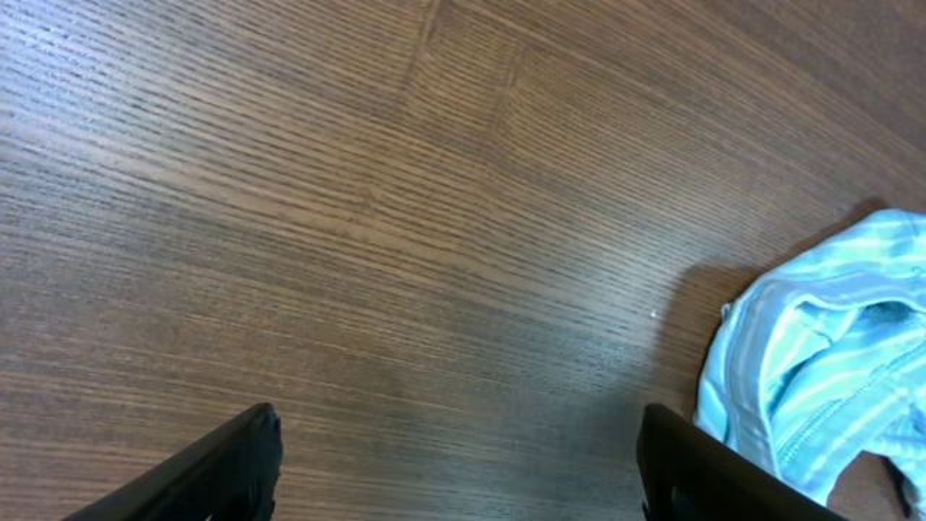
Is the garment @ column 825, row 361 positioned less than 30 cm from the arm's fingertips? Answer: yes
